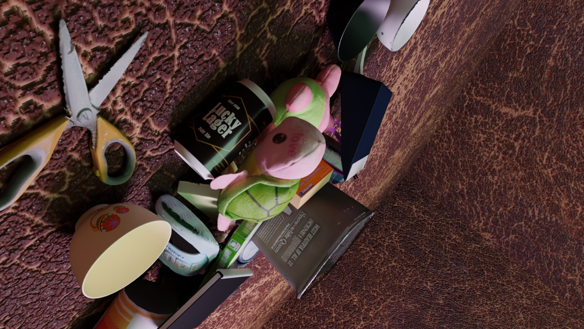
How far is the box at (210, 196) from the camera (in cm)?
69.1
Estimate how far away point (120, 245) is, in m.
0.462
